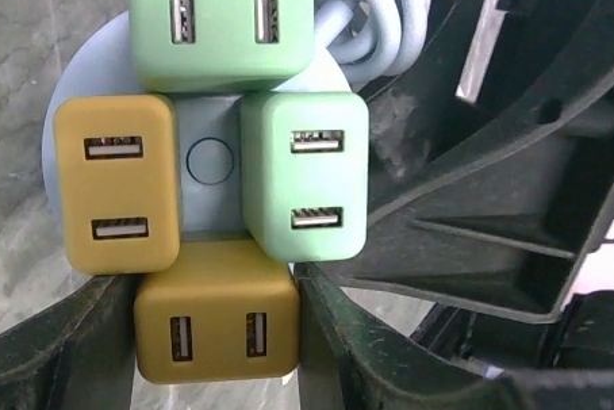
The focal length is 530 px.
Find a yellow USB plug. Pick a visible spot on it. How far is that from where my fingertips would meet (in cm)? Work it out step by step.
Where the fingertips would meet: pixel (248, 274), depth ≈ 14.9 cm
Yellow USB plug: pixel (116, 153), depth ≈ 11.6 cm
Ahead = object depth − fingertip depth = 11.6 − 14.9 = -3.3 cm
Right of the fingertips ≈ -2.9 cm
Down from the fingertips ≈ -3.1 cm
Distance = √(ahead² + right² + down²) = √((-3.3)² + (-2.9)² + (-3.1)²) = 5.4 cm
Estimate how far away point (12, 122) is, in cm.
17.0
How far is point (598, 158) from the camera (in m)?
0.146
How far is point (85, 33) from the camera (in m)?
0.181
